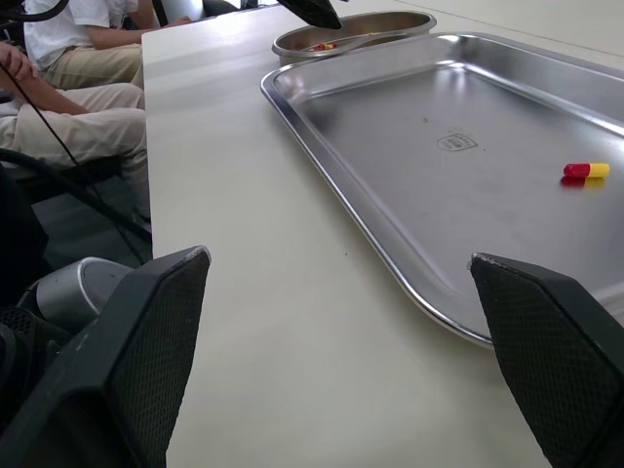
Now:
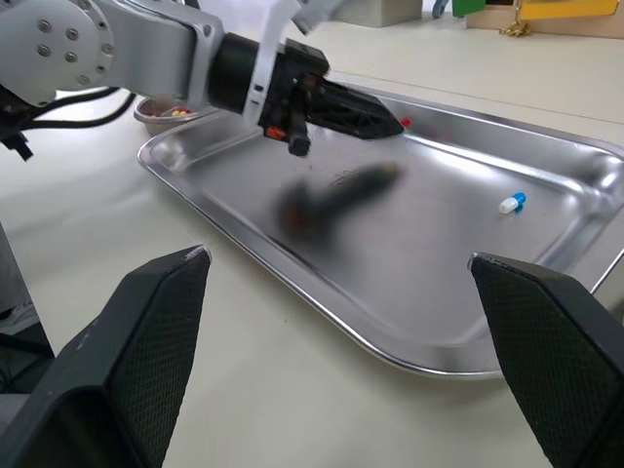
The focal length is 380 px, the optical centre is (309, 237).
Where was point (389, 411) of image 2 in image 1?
[417, 362]
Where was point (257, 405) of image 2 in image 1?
[296, 318]
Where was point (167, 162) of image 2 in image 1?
[286, 93]
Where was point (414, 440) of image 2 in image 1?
[432, 396]
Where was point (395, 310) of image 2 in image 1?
[461, 273]
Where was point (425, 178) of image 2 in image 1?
[552, 149]
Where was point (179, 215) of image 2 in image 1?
[284, 144]
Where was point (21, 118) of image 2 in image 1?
moved
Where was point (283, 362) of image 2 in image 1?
[331, 289]
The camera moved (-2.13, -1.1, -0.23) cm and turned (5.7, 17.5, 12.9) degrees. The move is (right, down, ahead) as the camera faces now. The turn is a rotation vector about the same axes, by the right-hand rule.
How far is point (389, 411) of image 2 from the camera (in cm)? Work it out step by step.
Match in image 1: (417, 362)
Lens distortion: small
Without the rotation = (417, 362) rotated by (-5.7, -17.5, -12.9) degrees = (329, 384)
Parallax in x = 329 - 389 = -60 px
Pixels from centre = 329 - 309 = 20 px
Depth = (focal length · move right - pixels from centre · move ahead) / parallax = (380 · (-2.13) - 20 · (-0.23)) / (-60) = (-809.4 - (-4.6)) / (-60) = -804.8 / (-60) = 13.4 cm
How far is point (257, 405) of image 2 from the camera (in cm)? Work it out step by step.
Match in image 1: (296, 318)
Lens distortion: small
Without the rotation = (296, 318) rotated by (-5.7, -17.5, -12.9) degrees = (199, 379)
Parallax in x = 199 - 257 = -58 px
Pixels from centre = 199 - 309 = -110 px
Depth = (focal length · move right - pixels from centre · move ahead) / parallax = (380 · (-2.13) - (-110) · (-0.23)) / (-58) = (-809.4 - 25.3) / (-58) = -834.7 / (-58) = 14.4 cm
